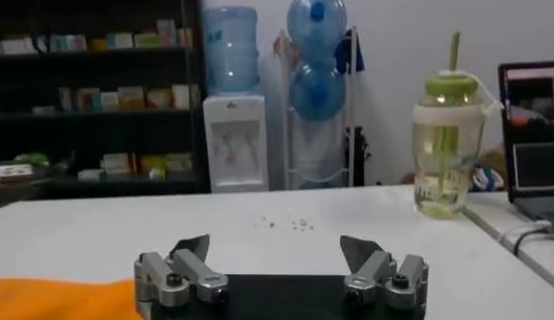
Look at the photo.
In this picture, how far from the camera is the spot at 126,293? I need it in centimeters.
37.9
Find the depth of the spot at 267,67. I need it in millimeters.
1955
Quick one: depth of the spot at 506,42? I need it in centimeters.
195.5
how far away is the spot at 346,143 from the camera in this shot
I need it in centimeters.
189.8
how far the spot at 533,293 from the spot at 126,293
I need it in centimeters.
44.9
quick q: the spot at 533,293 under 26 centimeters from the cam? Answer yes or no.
no
